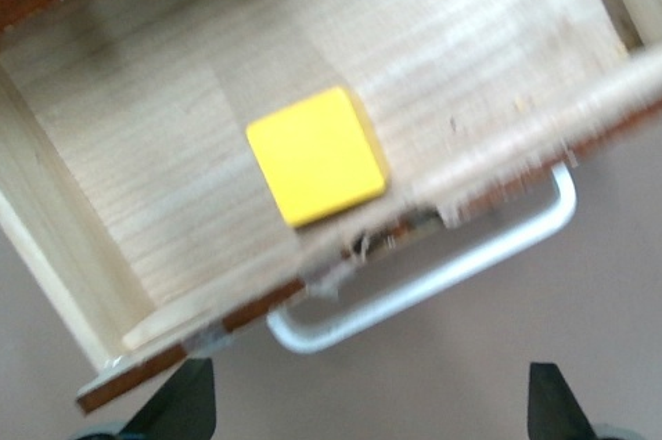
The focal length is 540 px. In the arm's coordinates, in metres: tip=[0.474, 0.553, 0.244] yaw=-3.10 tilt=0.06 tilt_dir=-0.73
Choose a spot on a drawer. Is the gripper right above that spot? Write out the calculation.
Drawer: at (450, 13)
Spot straight below the gripper: (397, 285)
Gap right in the image ≈ 0.028 m
Gap up in the image ≈ 0.138 m
Image right, in the arm's axes = (cos(yaw), sin(yaw)) = (cos(-3.10), sin(-3.10)) = (-0.999, -0.042)
Image up, in the arm's axes = (-sin(yaw), cos(yaw)) = (0.042, -0.999)
Move = gap right × image right + gap up × image up = 0.028 × (-0.999, -0.042) + 0.138 × (0.042, -0.999) = (-0.022, -0.139) m
Target = tip + move = (0.474, 0.553) + (-0.022, -0.139) = (0.452, 0.414) m
Distance to move = √((-0.022)² + (-0.139)²) = 0.141 m
Lined up (within 0.02 m)? 0.141 ≥ 0.02, so no
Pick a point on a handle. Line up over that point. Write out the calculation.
Handle: at (441, 276)
Spot straight below the gripper: (397, 285)
Gap right in the image ≈ 0.022 m
Gap up in the image ≈ 0.005 m
Image right, in the arm's axes = (cos(yaw), sin(yaw)) = (cos(-3.10), sin(-3.10)) = (-0.999, -0.042)
Image up, in the arm's axes = (-sin(yaw), cos(yaw)) = (0.042, -0.999)
Move = gap right × image right + gap up × image up = 0.022 × (-0.999, -0.042) + 0.005 × (0.042, -0.999) = (-0.022, -0.006) m
Target = tip + move = (0.474, 0.553) + (-0.022, -0.006) = (0.452, 0.547) m
Distance to move = √((-0.022)² + (-0.006)²) = 0.023 m
Lined up already (within 0.02 m)? 0.023 ≥ 0.02, so no
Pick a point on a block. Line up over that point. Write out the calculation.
Block: at (315, 154)
Spot straight below the gripper: (397, 285)
Gap right in the image ≈ -0.034 m
Gap up in the image ≈ 0.066 m
Image right, in the arm's axes = (cos(yaw), sin(yaw)) = (cos(-3.10), sin(-3.10)) = (-0.999, -0.042)
Image up, in the arm's axes = (-sin(yaw), cos(yaw)) = (0.042, -0.999)
Move = gap right × image right + gap up × image up = -0.034 × (-0.999, -0.042) + 0.066 × (0.042, -0.999) = (0.037, -0.065) m
Target = tip + move = (0.474, 0.553) + (0.037, -0.065) = (0.511, 0.488) m
Distance to move = √(0.037² + (-0.065)²) = 0.075 m
Lined up already (within 0.02 m)? 0.075 ≥ 0.02, so no
